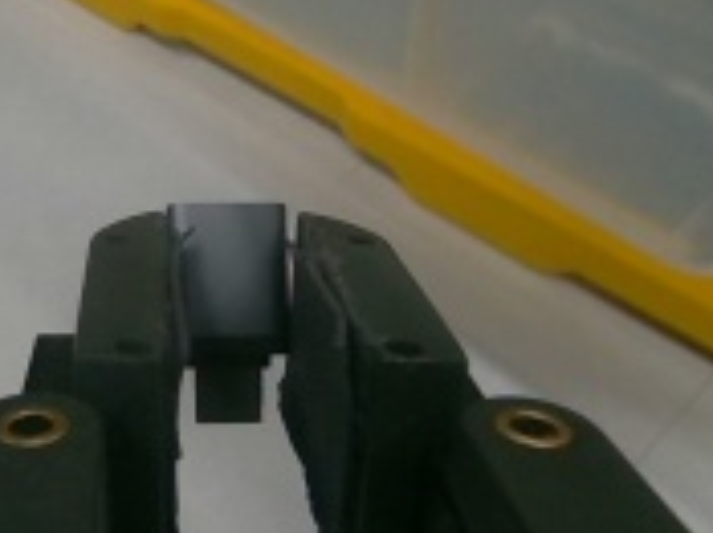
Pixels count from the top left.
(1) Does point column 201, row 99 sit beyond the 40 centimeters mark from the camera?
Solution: Nope.
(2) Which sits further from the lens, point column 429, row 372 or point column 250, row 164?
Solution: point column 250, row 164
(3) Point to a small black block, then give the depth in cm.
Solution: column 230, row 282, 10.1 centimeters
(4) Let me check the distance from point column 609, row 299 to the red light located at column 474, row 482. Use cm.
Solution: Can't see any red light.
